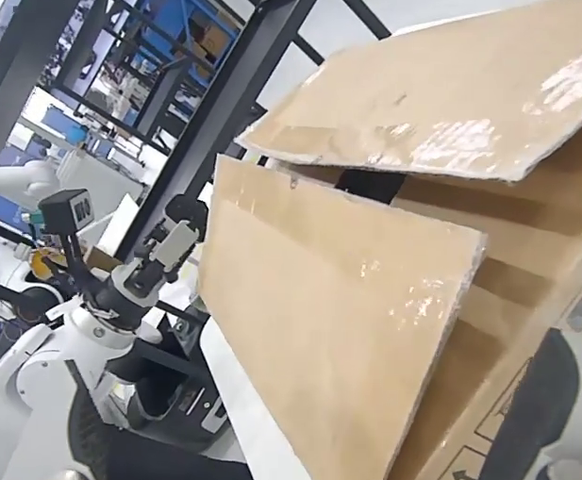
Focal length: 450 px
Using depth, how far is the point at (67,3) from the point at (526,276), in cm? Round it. It comes to 96 cm.
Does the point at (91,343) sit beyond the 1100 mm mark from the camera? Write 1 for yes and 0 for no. 0
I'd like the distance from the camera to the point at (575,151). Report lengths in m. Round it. Around 0.17 m.
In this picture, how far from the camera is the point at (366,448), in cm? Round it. I'd say 16 cm.
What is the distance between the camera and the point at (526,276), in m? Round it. The point at (526,276) sits about 0.16 m away.
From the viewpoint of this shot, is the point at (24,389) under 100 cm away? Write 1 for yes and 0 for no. 1
